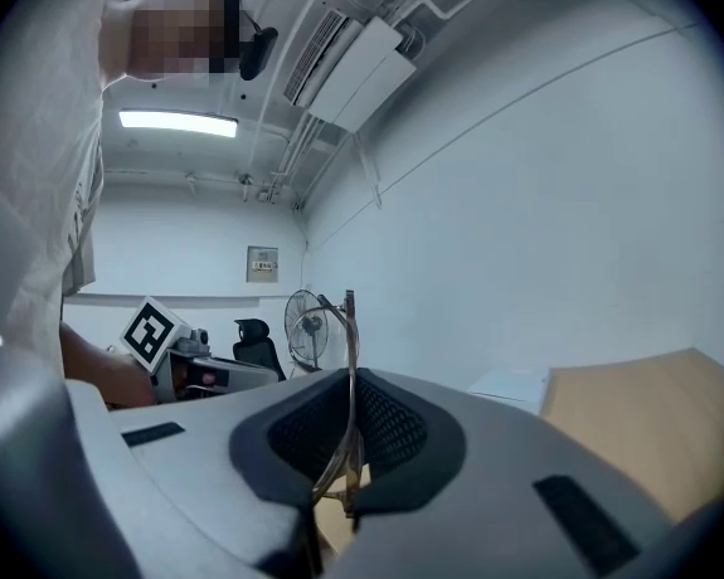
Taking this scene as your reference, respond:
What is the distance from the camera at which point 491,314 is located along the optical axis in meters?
0.899

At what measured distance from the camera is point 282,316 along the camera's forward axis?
2648 mm

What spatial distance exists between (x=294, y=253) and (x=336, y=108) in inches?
82.46

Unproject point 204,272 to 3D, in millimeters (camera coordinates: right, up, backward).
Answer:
(-2071, 192, -2041)

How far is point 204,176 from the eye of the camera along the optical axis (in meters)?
1.787

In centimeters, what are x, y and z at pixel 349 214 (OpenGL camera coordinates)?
(-13.5, 81.8, -196.2)

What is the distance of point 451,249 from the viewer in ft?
3.556

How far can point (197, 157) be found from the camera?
1639mm

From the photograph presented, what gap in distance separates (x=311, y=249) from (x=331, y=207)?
2.519 feet

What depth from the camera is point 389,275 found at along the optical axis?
1.506 meters

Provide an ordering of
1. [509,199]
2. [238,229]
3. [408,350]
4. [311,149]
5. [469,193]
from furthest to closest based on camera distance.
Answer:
[238,229] → [311,149] → [408,350] → [469,193] → [509,199]

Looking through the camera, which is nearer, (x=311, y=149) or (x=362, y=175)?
(x=362, y=175)

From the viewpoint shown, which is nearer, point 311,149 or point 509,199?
point 509,199

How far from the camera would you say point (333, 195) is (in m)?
2.252

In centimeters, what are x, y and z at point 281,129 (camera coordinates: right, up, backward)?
(-92.0, 183.4, -162.9)

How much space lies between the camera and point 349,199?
6.433 feet

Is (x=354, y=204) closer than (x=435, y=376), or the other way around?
(x=435, y=376)

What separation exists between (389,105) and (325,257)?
192.0 centimetres

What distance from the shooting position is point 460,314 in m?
1.050

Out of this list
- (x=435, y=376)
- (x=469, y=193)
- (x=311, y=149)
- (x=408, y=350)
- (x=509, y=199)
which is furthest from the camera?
(x=311, y=149)

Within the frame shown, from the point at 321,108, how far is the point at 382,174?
0.826 m

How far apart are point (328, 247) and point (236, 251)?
134.8 centimetres

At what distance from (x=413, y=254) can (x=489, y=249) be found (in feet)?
1.720
